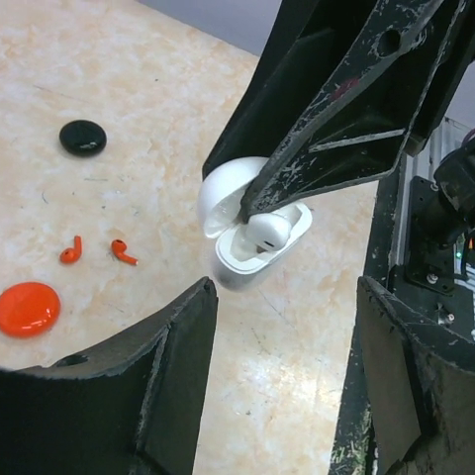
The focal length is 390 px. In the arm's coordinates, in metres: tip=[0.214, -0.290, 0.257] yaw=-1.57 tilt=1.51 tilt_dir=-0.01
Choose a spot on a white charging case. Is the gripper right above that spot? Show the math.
White charging case: pixel (241, 264)
Going straight down, the gripper lands at: (220, 418)
Gap right in the picture ≈ -0.019 m (as if seen from straight overhead; perspective puts the point's pixel right of the landing spot)
Gap up in the picture ≈ 0.003 m
Picture right, in the arm's axes = (cos(yaw), sin(yaw)) = (cos(-1.57), sin(-1.57)) = (0.001, -1.000)
Picture up, in the arm's axes = (-sin(yaw), cos(yaw)) = (1.000, 0.001)
Move = gap right × picture right + gap up × picture up = -0.019 × (0.001, -1.000) + 0.003 × (1.000, 0.001) = (0.003, 0.019) m
New position = tip + move = (0.214, -0.290) + (0.003, 0.019) = (0.217, -0.271) m
Length of the move = √(0.003² + 0.019²) = 0.019 m
Lined up (within 0.02 m)? 0.019 < 0.02, so yes
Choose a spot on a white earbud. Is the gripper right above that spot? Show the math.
White earbud: pixel (267, 230)
Going straight down, the gripper lands at: (220, 418)
Gap right in the picture ≈ -0.012 m (as if seen from straight overhead; perspective puts the point's pixel right of the landing spot)
Gap up in the picture ≈ 0.013 m
Picture right, in the arm's axes = (cos(yaw), sin(yaw)) = (cos(-1.57), sin(-1.57)) = (0.001, -1.000)
Picture up, in the arm's axes = (-sin(yaw), cos(yaw)) = (1.000, 0.001)
Move = gap right × picture right + gap up × picture up = -0.012 × (0.001, -1.000) + 0.013 × (1.000, 0.001) = (0.013, 0.012) m
New position = tip + move = (0.214, -0.290) + (0.013, 0.012) = (0.227, -0.278) m
Length of the move = √(0.013² + 0.012²) = 0.018 m
Lined up (within 0.02 m)? 0.018 < 0.02, so yes
